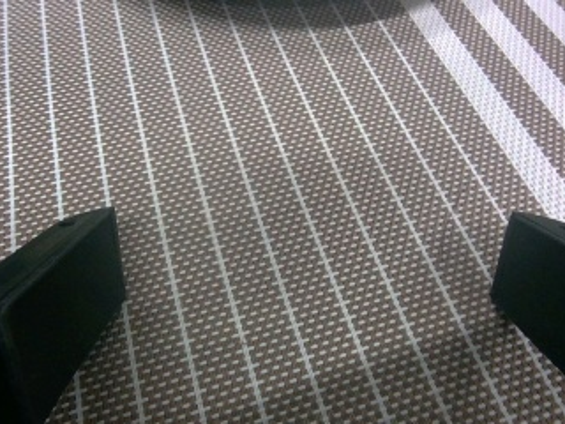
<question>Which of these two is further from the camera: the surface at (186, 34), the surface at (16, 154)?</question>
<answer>The surface at (186, 34)</answer>
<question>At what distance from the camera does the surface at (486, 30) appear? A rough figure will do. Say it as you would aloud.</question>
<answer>One hundred thirty-eight millimetres</answer>
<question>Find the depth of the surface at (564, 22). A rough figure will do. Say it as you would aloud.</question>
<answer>One hundred forty-one millimetres</answer>
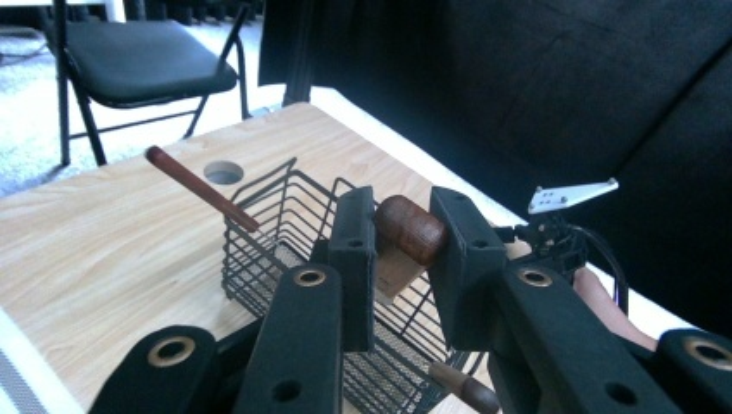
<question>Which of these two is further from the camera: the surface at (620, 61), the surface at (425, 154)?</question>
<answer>The surface at (425, 154)</answer>
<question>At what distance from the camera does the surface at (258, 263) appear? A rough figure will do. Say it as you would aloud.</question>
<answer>Three hundred seventy-two millimetres</answer>
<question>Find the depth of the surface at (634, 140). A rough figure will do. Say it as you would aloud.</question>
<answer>One thousand fifty-three millimetres</answer>
